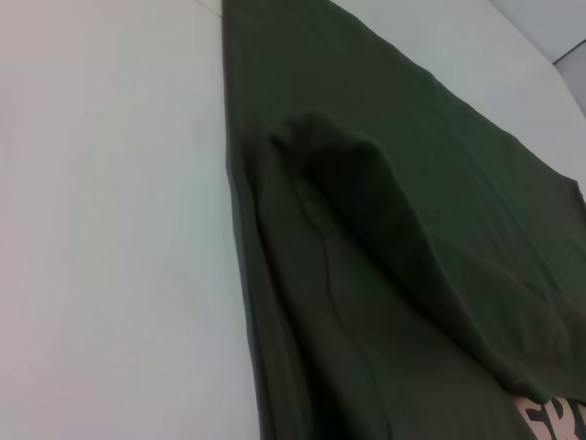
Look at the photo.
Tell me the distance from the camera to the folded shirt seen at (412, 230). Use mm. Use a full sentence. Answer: The estimated depth of the folded shirt seen at (412, 230) from the camera is 284 millimetres.
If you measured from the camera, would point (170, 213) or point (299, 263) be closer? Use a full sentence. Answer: Between point (170, 213) and point (299, 263), the lens is nearest to point (170, 213).
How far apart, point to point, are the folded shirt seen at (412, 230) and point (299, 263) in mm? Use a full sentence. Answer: The distance from the folded shirt seen at (412, 230) to point (299, 263) is 71 millimetres.
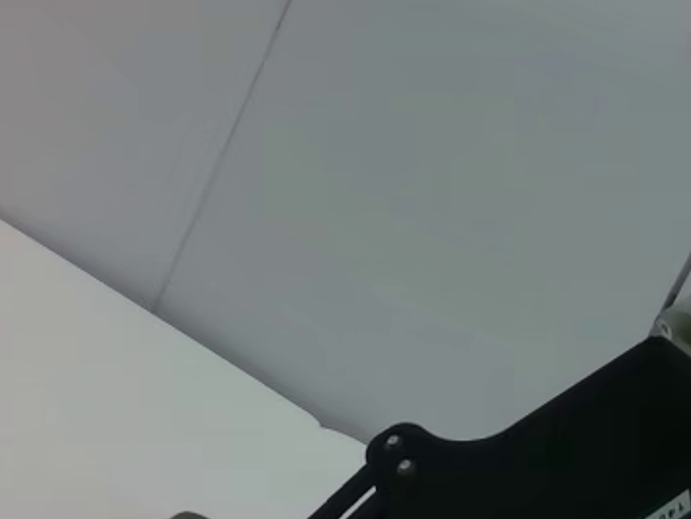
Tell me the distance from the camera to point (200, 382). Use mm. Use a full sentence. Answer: The estimated depth of point (200, 382) from the camera is 856 millimetres.
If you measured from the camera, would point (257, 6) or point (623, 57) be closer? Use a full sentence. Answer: Between point (257, 6) and point (623, 57), the lens is nearest to point (623, 57).
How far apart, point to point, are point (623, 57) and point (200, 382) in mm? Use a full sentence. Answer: The distance from point (623, 57) to point (200, 382) is 381 millimetres.
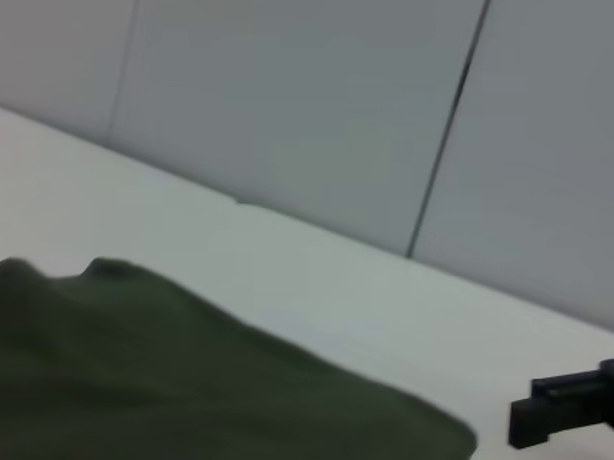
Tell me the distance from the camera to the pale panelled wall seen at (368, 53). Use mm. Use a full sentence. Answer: The estimated depth of the pale panelled wall seen at (368, 53) from the camera is 883 millimetres.
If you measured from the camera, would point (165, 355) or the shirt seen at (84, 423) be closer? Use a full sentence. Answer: Between point (165, 355) and the shirt seen at (84, 423), the lens is nearest to the shirt seen at (84, 423).
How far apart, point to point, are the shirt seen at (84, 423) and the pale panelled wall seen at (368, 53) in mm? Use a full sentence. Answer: The distance from the shirt seen at (84, 423) to the pale panelled wall seen at (368, 53) is 578 millimetres.
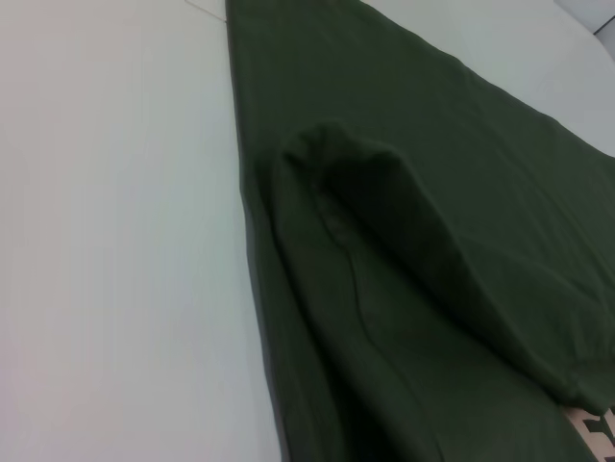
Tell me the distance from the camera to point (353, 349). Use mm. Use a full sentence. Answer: The estimated depth of point (353, 349) from the camera is 228 millimetres.
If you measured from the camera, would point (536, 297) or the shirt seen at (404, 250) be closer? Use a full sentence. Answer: Between point (536, 297) and the shirt seen at (404, 250), the lens is nearest to the shirt seen at (404, 250).
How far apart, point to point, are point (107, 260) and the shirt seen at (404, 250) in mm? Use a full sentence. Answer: The distance from point (107, 260) to the shirt seen at (404, 250) is 148 millimetres.
